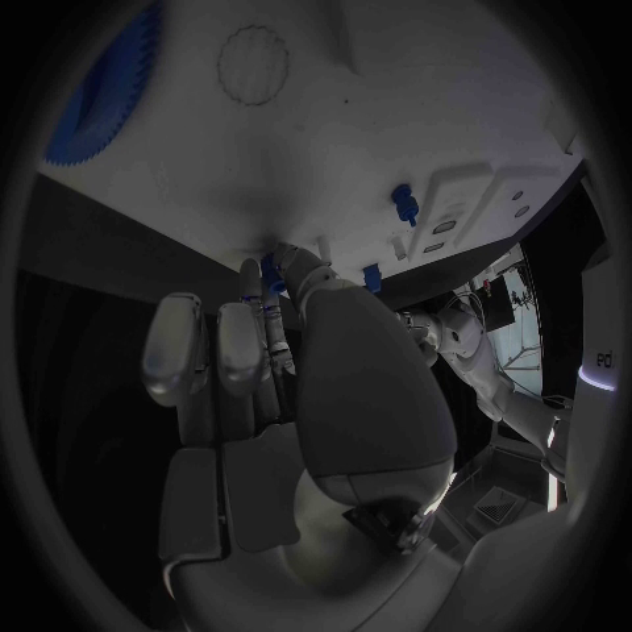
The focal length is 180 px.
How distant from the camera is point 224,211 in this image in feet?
0.294

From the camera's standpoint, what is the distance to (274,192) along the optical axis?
89mm

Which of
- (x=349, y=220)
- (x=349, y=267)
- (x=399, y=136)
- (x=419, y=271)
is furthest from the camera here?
(x=419, y=271)

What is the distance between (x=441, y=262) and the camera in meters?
0.251

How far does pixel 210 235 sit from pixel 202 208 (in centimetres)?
2.2

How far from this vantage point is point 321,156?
0.244ft

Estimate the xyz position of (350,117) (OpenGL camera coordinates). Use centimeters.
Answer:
(1.7, 6.9, -5.8)

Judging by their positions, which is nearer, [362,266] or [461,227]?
[461,227]

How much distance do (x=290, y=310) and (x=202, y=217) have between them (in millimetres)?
221

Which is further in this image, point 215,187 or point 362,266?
point 362,266

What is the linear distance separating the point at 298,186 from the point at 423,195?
3.73 inches

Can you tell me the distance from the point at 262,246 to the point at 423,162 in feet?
0.400

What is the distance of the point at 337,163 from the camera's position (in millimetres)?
80

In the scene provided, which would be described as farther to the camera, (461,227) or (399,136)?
(461,227)

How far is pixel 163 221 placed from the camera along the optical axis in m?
0.078

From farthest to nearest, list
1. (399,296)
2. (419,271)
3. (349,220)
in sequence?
(399,296) > (419,271) > (349,220)

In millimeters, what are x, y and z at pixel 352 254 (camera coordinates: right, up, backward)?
(42, 49, -174)

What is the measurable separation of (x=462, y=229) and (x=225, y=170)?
0.227 m

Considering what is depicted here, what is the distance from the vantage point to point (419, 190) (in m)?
0.102

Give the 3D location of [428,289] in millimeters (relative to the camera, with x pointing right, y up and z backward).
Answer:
(312, 54, -410)

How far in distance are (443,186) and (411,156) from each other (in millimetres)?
32

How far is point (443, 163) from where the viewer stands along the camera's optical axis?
80mm

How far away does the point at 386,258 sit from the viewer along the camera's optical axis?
7.80 inches
